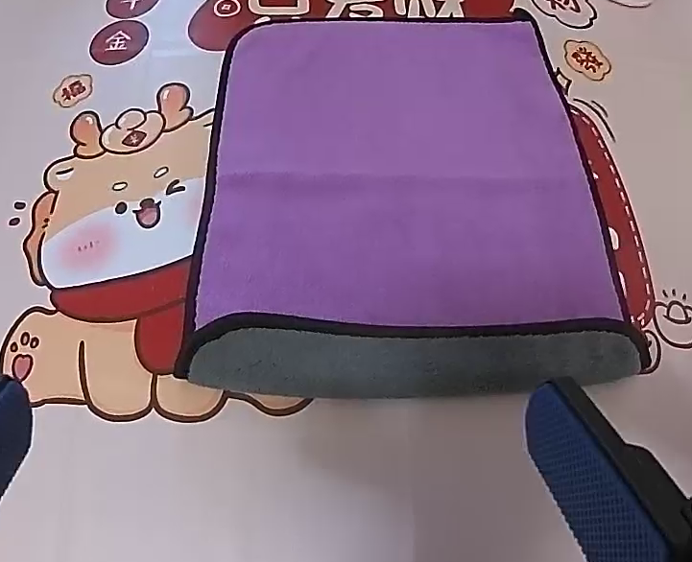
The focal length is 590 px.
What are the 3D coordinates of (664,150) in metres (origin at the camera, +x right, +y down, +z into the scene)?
(0.286, -0.106, 0.461)

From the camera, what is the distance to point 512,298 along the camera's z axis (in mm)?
379

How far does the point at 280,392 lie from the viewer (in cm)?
33.6

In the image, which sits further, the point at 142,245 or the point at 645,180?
the point at 645,180

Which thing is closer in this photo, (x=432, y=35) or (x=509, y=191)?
(x=509, y=191)

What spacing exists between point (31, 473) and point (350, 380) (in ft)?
0.655

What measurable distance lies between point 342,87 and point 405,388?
24.8 cm

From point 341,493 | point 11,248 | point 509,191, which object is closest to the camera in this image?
point 341,493

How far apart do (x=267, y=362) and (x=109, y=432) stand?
104 millimetres

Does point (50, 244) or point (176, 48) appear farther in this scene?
point (176, 48)

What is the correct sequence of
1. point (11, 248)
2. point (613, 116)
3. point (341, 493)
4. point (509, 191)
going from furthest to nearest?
1. point (613, 116)
2. point (509, 191)
3. point (11, 248)
4. point (341, 493)

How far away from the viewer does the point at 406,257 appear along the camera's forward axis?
1.275ft

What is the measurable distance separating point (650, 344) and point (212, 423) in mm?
294

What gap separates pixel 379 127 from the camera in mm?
440

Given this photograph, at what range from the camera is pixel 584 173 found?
0.434 m

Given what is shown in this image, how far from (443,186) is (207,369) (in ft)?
0.689

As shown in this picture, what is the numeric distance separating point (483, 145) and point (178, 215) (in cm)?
23.3

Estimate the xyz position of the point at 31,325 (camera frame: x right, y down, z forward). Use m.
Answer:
(-0.204, 0.034, 0.349)

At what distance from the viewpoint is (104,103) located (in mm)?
441

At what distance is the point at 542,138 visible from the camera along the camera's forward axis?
0.447 m

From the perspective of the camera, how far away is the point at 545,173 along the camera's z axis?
16.98 inches

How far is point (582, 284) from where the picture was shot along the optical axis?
38.8 centimetres

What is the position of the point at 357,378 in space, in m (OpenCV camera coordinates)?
(0.007, 0.056, 0.339)
